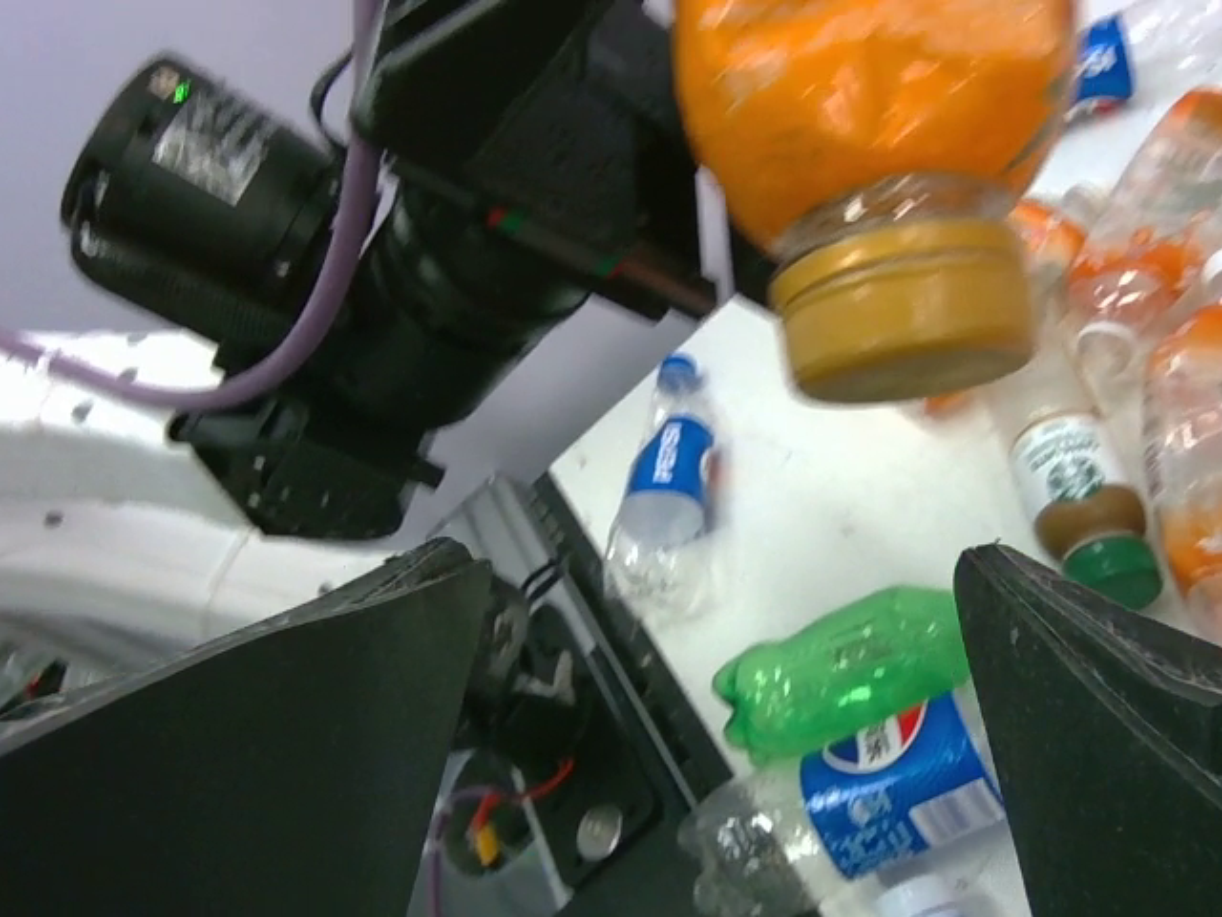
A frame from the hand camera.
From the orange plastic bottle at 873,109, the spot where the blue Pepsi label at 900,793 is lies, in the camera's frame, 1.9 in to the right, 7.3 in down and 8.7 in forward.
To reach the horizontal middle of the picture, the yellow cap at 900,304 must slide left.
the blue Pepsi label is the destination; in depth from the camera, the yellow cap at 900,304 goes farther
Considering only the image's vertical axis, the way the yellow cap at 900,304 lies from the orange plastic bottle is down.
